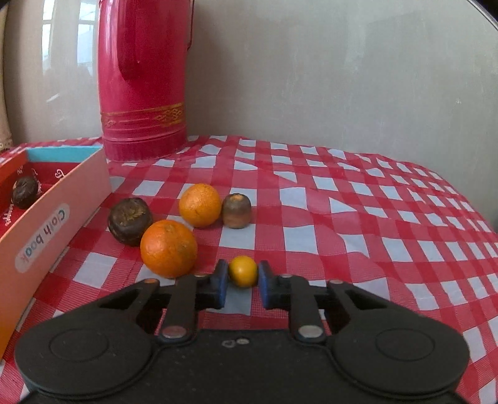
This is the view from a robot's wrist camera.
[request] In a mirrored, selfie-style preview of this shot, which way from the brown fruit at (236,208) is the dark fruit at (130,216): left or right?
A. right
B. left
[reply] A
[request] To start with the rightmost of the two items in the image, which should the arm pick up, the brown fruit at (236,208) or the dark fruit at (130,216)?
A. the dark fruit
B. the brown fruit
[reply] B
